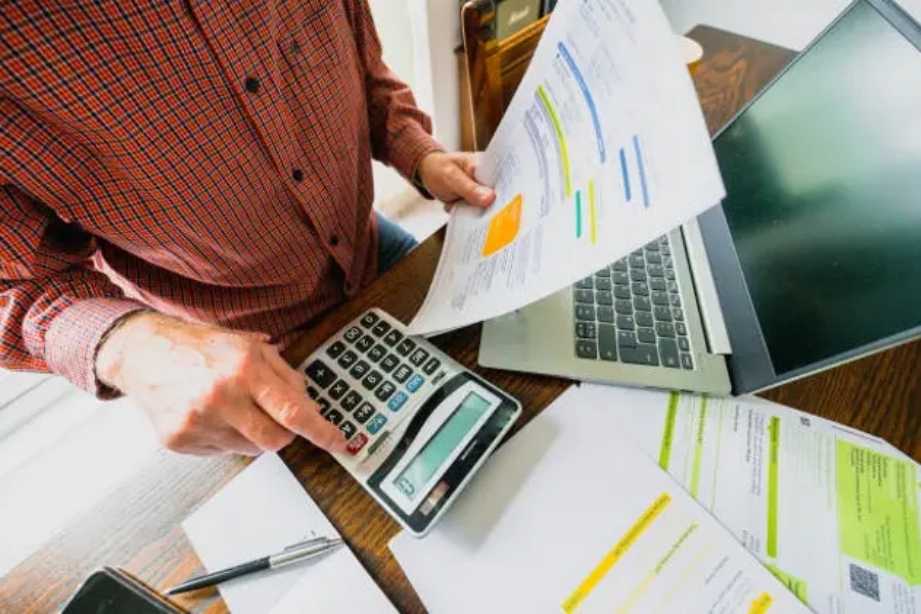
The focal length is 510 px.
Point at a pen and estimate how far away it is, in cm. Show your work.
Position in the image: (261, 563)
Endpoints: (167, 592), (340, 540)
Size in pixels = sqrt((340 - 167)**2 + (592 - 540)**2) = 181 px
Physical size ~ 13.5 cm
Depth = focal length * physical size / size in pixels = 510 * 13.5 / 181 = 38.0 cm
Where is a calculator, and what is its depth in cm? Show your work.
Position in the image: (405, 414)
Endpoints: (337, 333), (463, 487)
Size in pixels = sqrt((463 - 337)**2 + (487 - 333)**2) = 199 px
Physical size ~ 16.6 cm
Depth = focal length * physical size / size in pixels = 510 * 16.6 / 199 = 42.5 cm
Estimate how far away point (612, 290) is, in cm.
50.5
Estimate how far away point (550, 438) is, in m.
0.43
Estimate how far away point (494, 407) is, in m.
0.42
